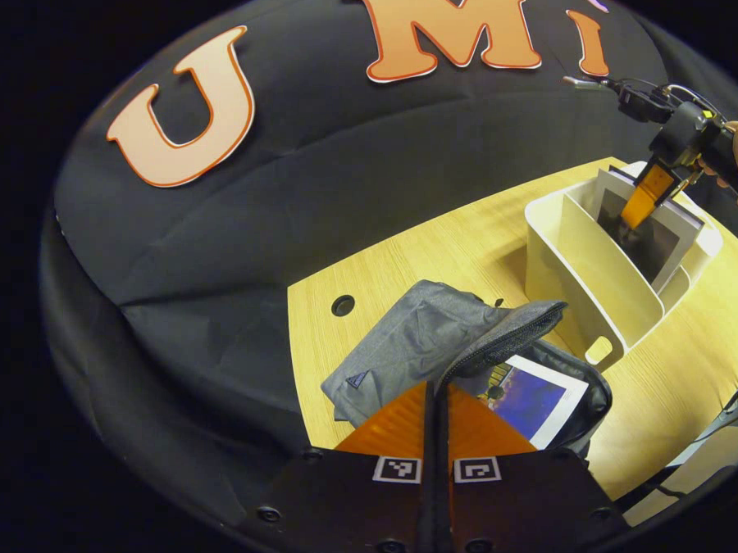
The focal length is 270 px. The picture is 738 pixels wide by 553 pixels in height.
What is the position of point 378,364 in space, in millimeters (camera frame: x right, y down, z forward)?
(11, 168, 419)

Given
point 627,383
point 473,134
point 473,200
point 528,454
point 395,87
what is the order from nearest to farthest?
point 528,454 < point 627,383 < point 395,87 < point 473,134 < point 473,200

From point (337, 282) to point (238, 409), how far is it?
575 mm

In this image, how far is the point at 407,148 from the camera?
0.47 meters

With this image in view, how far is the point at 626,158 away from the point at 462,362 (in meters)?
1.19

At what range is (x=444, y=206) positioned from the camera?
2.012ft

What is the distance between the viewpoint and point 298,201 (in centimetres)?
51.4

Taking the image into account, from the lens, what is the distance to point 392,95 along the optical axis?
36.2 cm

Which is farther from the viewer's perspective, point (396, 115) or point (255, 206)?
point (255, 206)

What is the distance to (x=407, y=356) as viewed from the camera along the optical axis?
405 mm

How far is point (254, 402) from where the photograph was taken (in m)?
0.68

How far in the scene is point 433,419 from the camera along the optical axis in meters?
0.10

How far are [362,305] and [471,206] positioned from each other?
398 mm

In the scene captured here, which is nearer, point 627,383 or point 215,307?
point 627,383

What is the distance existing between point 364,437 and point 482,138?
619mm

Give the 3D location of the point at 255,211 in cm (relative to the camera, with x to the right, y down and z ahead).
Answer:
(-24.5, -15.1, 50.2)

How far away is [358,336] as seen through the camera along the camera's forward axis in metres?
0.52
